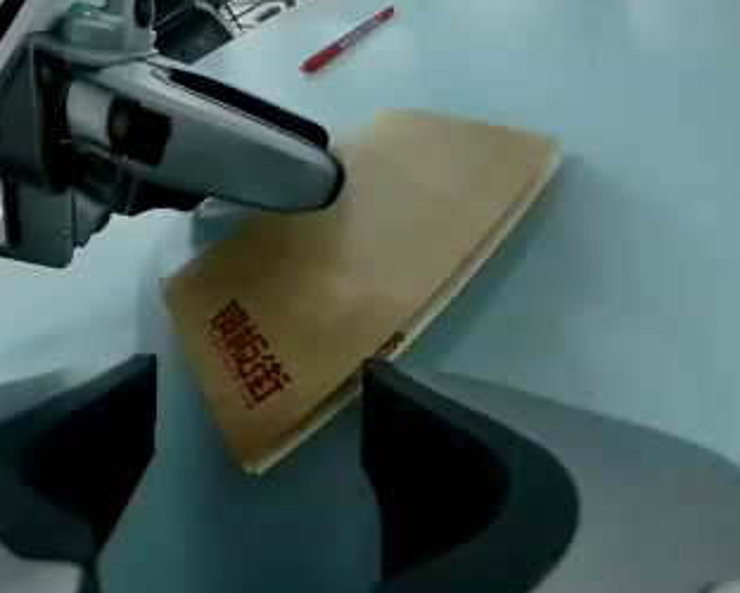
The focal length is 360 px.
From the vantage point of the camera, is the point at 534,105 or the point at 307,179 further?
the point at 534,105

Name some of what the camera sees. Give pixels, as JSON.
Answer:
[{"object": "notebook", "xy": [428, 202]}]

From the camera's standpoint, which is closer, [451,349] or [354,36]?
[451,349]

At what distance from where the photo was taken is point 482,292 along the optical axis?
13.9cm

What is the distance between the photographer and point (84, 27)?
7.7 cm

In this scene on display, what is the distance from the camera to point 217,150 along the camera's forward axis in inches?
4.11

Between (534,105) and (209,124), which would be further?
(534,105)

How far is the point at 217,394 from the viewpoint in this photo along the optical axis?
0.420ft

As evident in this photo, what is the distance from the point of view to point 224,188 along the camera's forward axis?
0.369ft

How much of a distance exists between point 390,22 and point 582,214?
1.006 ft

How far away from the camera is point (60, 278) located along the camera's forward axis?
8.42 inches

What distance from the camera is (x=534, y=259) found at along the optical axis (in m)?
0.143

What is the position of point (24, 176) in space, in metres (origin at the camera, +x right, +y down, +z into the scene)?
(-0.124, -0.037, 0.087)

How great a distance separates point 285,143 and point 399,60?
0.211 m

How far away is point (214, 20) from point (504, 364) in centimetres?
109.5

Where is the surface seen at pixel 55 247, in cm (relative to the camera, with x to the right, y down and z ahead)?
(-14.0, -1.4, 12.3)

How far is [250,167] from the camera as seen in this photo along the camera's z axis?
0.364 feet

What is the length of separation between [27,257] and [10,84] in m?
0.089
